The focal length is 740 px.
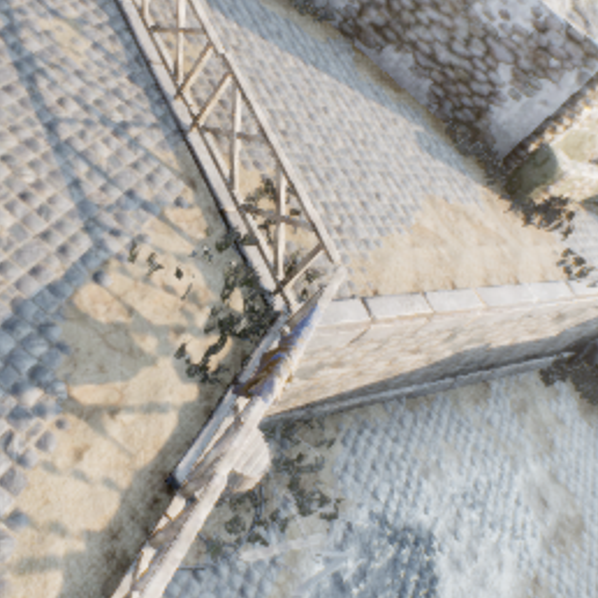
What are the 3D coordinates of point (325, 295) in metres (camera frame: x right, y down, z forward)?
(0.27, -0.04, 8.33)

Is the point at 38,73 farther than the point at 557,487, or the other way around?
the point at 557,487

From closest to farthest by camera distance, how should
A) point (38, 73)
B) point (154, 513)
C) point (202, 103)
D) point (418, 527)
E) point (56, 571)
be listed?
point (56, 571)
point (154, 513)
point (38, 73)
point (202, 103)
point (418, 527)

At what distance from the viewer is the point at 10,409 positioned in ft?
21.6

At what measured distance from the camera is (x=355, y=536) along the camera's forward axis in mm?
12617

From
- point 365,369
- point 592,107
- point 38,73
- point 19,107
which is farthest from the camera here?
point 592,107

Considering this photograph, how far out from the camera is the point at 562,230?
16.6 meters

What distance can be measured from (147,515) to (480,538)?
9.36m

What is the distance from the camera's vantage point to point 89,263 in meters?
8.15

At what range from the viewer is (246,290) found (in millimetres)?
9453

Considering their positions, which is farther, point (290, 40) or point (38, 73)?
point (290, 40)

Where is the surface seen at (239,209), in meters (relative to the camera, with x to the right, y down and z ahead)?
(-0.83, -1.20, 9.96)

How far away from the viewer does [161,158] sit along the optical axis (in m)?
9.97

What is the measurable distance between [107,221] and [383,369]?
6224 mm

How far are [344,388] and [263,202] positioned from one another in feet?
13.1

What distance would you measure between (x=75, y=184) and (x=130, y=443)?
3.39 meters

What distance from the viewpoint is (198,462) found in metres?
7.25

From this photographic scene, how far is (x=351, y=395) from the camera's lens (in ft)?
45.2

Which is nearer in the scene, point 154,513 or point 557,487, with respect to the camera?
point 154,513

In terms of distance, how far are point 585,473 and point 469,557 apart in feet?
17.2

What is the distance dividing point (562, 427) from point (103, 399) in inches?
551

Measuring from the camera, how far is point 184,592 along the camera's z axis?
33.4 feet

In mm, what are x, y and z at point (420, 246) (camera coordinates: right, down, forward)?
(1982, -871, 12648)
